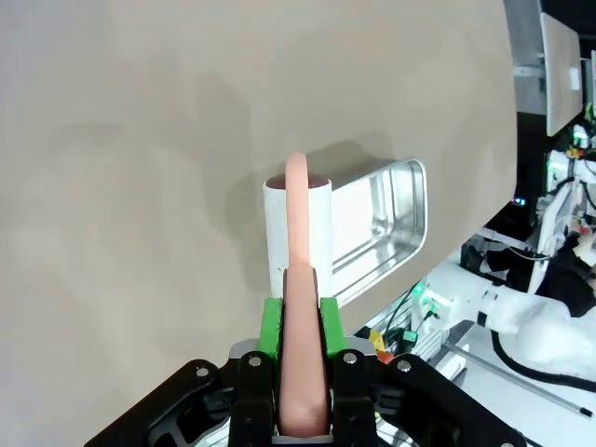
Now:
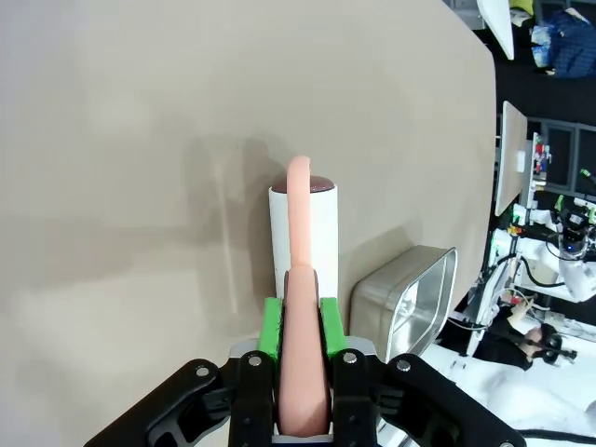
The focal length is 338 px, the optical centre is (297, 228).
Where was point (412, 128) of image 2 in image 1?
[343, 40]
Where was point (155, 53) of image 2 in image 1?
[39, 59]
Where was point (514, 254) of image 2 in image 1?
[572, 178]
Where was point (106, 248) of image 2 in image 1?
[32, 191]
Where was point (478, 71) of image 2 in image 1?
out of view
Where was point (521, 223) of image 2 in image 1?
[583, 145]
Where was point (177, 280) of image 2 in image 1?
[85, 207]
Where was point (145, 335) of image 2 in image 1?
[69, 250]
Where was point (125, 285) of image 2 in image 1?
[48, 214]
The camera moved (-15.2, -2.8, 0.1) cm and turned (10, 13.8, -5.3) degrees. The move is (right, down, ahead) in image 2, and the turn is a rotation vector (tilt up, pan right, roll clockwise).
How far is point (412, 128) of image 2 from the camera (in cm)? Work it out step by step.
In image 1: (343, 40)
Lens distortion: too large to triangulate
Estimated depth ≈ 36.9 cm
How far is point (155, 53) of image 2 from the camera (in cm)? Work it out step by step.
In image 1: (39, 59)
Lens distortion: too large to triangulate
Estimated depth ≈ 15.0 cm
